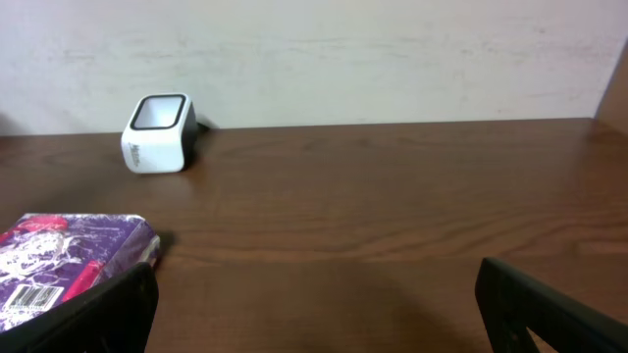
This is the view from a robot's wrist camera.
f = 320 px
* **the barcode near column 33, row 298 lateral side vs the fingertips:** left
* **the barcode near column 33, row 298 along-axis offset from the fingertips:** 94 mm
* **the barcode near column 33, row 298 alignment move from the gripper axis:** left: 197 mm, then down: 101 mm
